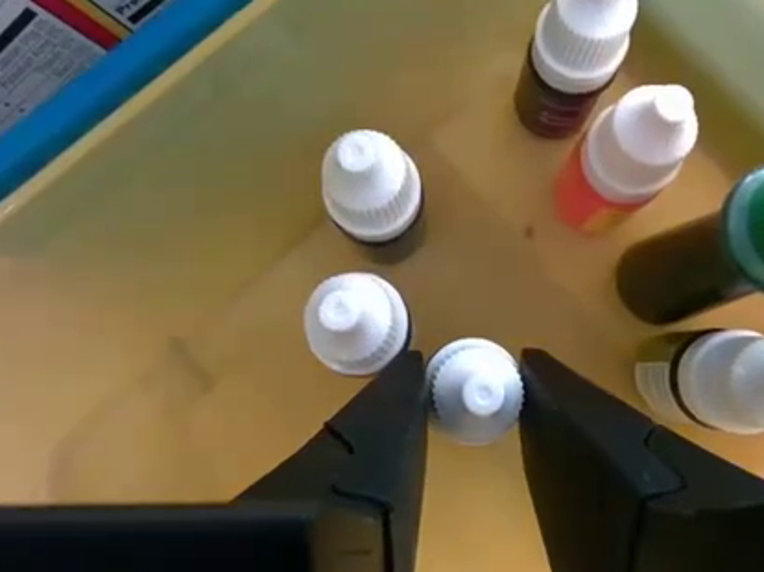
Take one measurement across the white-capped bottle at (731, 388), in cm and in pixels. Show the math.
Actual span ≈ 1.8 cm
Edges: (731, 331), (731, 432)
Span in pixels = 432 - 331 = 101 px
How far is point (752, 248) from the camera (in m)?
0.08
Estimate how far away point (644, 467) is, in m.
0.06
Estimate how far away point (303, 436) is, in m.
0.13
